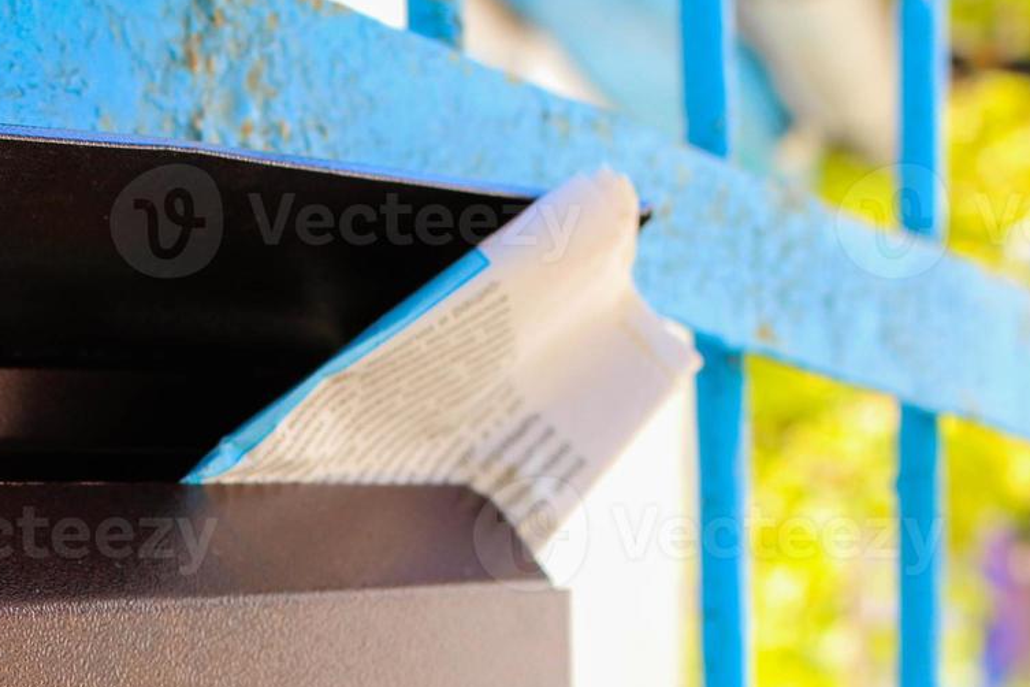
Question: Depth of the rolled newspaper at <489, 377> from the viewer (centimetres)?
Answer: I'd say 62.4 cm.

